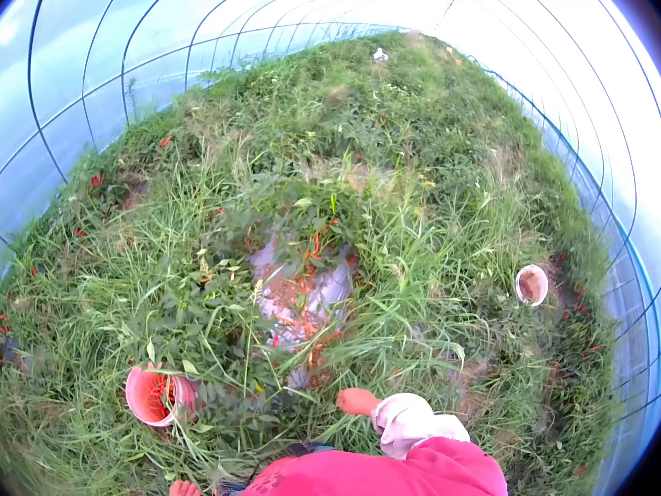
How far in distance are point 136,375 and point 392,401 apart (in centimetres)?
103.3

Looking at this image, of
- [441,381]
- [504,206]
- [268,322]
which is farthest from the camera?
[504,206]

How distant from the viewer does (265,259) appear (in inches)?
62.40

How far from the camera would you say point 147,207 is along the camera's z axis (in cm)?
150.2

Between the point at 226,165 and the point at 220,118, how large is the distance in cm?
52.9

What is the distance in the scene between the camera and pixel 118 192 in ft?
5.124

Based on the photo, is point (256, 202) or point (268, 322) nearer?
point (268, 322)

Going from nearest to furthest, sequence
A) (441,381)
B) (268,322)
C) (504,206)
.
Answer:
1. (268,322)
2. (441,381)
3. (504,206)

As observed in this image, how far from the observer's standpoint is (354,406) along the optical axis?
52.9 cm

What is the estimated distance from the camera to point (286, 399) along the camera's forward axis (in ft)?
3.673

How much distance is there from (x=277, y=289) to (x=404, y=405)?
111.6 centimetres

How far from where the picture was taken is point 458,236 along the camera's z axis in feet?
4.953

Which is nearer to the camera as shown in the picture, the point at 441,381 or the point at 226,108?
the point at 441,381

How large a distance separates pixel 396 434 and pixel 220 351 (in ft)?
2.548

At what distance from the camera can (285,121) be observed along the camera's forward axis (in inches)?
81.43

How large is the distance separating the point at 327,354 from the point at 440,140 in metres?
2.272

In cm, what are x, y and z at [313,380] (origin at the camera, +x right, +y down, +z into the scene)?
(-8.0, 71.5, 124.3)

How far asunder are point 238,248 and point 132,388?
3.427 ft

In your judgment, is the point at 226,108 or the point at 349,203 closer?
the point at 349,203

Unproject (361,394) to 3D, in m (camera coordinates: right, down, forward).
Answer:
(0.083, 0.362, 0.555)

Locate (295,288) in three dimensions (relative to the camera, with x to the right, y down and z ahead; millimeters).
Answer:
(-205, 241, 1474)

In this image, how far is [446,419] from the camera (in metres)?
0.353

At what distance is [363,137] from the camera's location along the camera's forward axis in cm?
199.6
